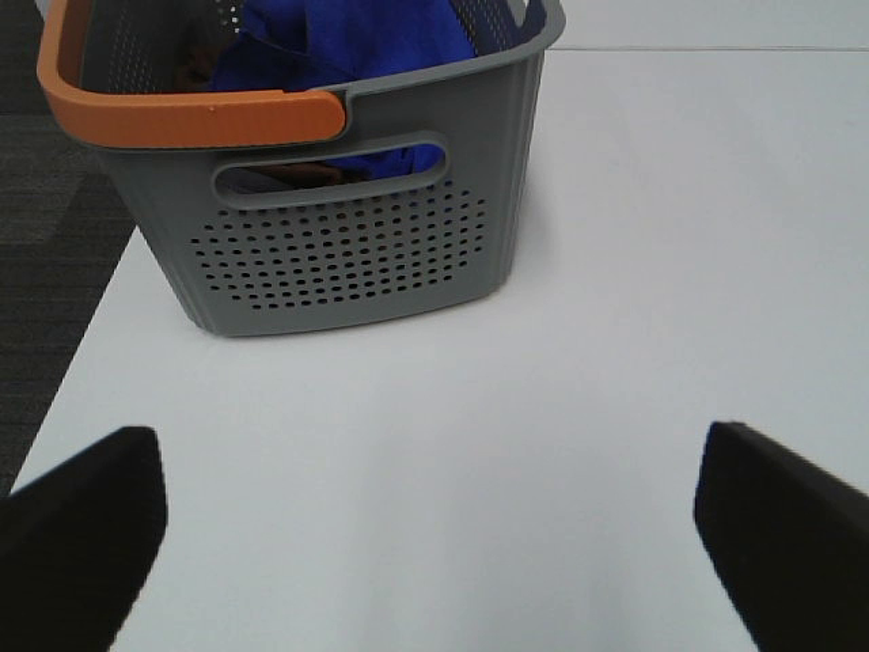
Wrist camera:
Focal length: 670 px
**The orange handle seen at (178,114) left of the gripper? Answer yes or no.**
Yes

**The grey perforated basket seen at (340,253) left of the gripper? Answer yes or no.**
Yes

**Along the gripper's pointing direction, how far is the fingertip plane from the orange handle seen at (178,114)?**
0.214 meters

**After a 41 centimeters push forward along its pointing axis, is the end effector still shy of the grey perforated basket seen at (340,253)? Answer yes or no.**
No

